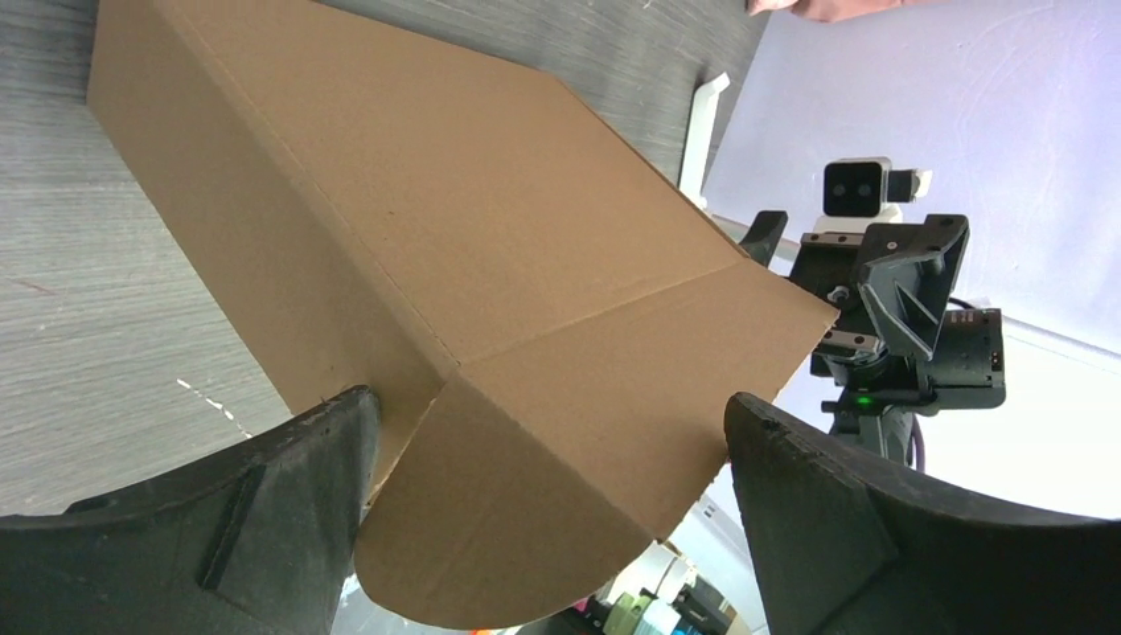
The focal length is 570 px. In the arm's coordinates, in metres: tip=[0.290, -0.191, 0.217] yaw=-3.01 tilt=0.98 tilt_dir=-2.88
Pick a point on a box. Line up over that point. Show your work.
Box: at (450, 254)
Going straight down, the gripper lands at: (550, 389)
Gap right in the image ~ 0.010 m, after correcting for the viewing angle (in raw pixels, the point is left of the landing spot)
Gap up in the image ~ 0.021 m
Image right, in the arm's axes = (cos(yaw), sin(yaw)) = (cos(-3.01), sin(-3.01)) = (-0.991, -0.131)
Image up, in the arm's axes = (-sin(yaw), cos(yaw)) = (0.131, -0.991)
Move = gap right * image right + gap up * image up = 0.010 * (-0.991, -0.131) + 0.021 * (0.131, -0.991) = (-0.007, -0.022) m
Goal = tip + move = (0.290, -0.191) + (-0.007, -0.022) = (0.283, -0.213) m
Distance to move = sqrt((-0.007)**2 + (-0.022)**2) = 0.023 m
Lined up to begin with (within 0.02 m)? 0.023 >= 0.02, so no
